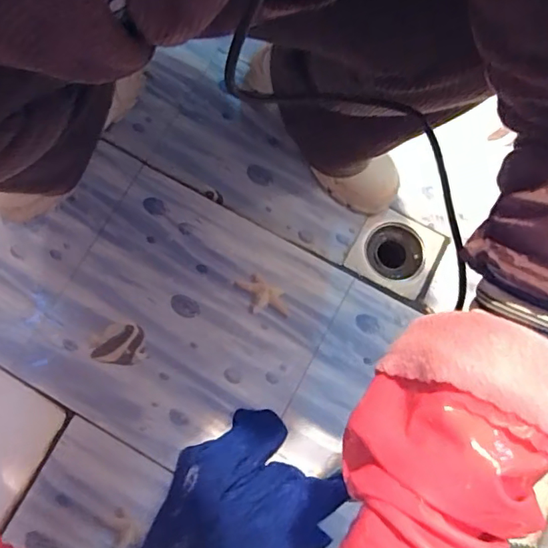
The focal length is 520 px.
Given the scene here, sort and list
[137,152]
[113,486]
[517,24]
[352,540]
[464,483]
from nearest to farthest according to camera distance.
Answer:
[517,24] → [464,483] → [352,540] → [113,486] → [137,152]

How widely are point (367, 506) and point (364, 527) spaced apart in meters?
0.01

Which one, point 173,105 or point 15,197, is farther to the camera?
point 173,105

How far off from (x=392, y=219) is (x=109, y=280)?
36.4 centimetres

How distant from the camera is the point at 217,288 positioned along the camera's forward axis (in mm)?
627

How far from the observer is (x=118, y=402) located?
22.87 inches

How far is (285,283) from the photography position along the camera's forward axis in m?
0.64

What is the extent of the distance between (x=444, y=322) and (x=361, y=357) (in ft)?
1.07

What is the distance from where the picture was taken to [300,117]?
563 mm

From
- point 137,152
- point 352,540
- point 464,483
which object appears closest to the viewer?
point 464,483

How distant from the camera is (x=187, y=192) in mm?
652

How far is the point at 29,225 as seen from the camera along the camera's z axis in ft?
2.02

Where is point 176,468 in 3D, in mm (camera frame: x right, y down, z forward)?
(-109, 216, 572)

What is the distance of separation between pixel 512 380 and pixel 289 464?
1.254 feet

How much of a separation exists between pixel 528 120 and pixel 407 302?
40.7 centimetres

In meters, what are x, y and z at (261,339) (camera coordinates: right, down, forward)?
(-0.016, 0.077, 0.619)

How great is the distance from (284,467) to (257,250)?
251mm

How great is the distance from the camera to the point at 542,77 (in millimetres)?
233

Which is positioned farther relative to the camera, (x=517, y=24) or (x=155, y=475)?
(x=155, y=475)

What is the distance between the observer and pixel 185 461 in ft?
1.88

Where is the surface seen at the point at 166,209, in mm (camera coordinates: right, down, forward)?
(-136, -81, 642)

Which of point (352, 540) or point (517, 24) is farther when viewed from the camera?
point (352, 540)

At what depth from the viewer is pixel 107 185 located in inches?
25.19
